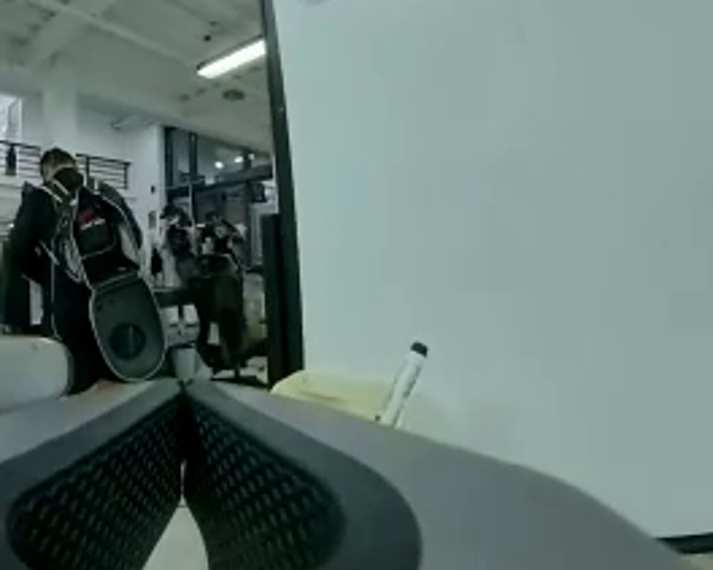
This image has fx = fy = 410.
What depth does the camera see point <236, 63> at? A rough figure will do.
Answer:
Around 2.52 metres
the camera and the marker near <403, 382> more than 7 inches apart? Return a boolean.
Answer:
True
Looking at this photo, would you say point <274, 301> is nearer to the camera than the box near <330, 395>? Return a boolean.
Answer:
False
